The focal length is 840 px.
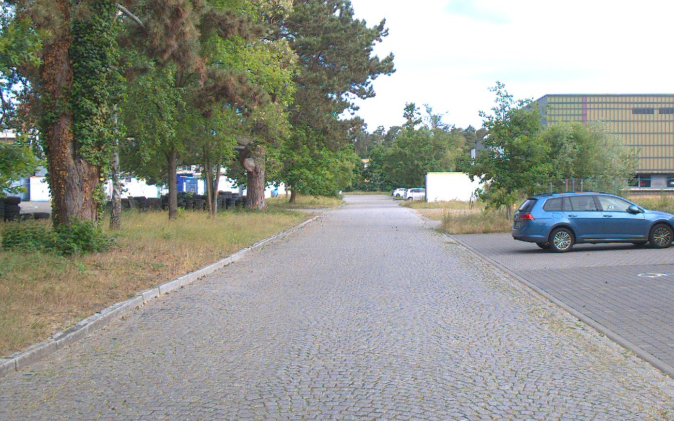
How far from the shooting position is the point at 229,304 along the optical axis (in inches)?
459

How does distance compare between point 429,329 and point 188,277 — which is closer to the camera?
point 429,329

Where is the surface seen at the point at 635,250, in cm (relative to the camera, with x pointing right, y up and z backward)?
(758, -96, -2088)

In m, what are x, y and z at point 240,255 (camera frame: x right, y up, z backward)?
(-2.37, -1.05, -20.83)

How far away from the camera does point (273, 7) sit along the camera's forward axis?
104ft

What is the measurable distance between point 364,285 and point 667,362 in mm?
6468

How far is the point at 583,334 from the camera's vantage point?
31.2 ft

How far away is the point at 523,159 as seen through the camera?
33.5 metres

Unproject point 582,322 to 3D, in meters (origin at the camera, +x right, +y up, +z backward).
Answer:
(3.16, -1.37, -10.62)

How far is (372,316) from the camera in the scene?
10336 mm

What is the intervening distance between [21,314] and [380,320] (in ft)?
13.4

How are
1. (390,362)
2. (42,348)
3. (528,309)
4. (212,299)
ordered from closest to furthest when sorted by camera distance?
(390,362) → (42,348) → (528,309) → (212,299)

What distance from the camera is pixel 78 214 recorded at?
1600 cm

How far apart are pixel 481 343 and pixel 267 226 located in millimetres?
22820

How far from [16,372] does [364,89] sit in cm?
3810

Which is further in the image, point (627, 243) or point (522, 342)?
point (627, 243)

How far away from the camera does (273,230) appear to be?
29.5 meters

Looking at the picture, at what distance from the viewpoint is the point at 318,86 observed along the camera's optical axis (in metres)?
35.7

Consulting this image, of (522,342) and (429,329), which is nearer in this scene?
(522,342)

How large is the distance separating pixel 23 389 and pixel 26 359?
1.11 m

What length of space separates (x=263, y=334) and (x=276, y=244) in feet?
53.8

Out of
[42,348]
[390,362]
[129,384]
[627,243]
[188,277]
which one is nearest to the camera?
[129,384]

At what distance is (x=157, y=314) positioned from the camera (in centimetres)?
1096
